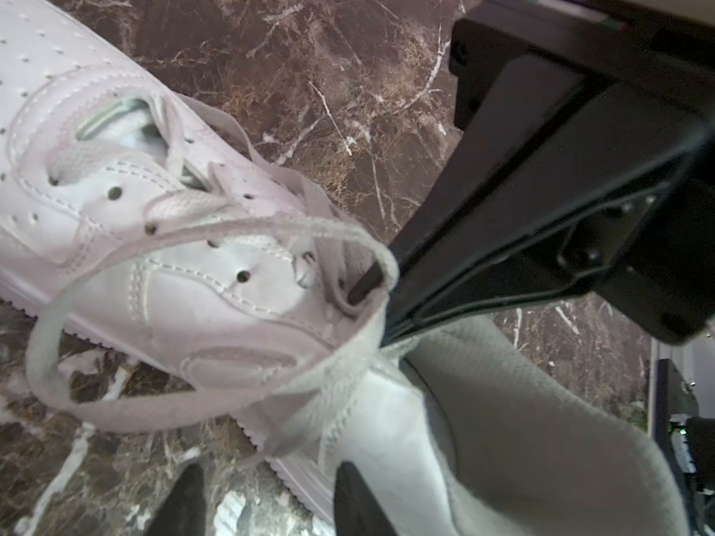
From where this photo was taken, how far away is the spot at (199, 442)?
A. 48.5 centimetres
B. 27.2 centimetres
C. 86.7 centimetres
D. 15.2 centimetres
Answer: D
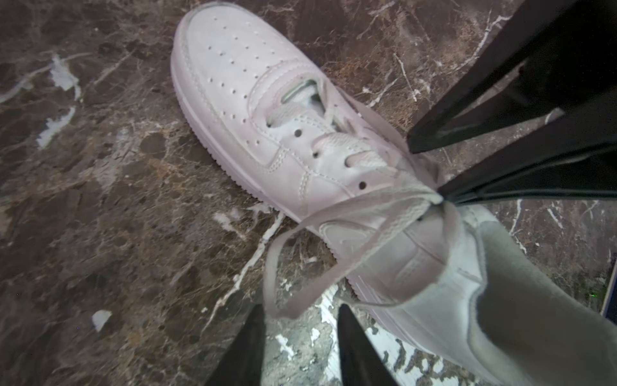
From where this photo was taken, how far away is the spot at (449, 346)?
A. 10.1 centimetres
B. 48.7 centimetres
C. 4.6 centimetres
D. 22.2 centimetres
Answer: A
